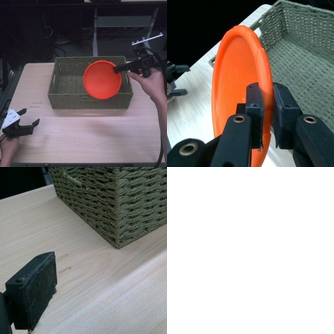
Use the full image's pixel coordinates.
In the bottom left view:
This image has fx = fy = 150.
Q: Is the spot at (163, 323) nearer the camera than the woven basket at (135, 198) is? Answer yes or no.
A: Yes
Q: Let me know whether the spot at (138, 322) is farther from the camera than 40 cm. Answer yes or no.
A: No
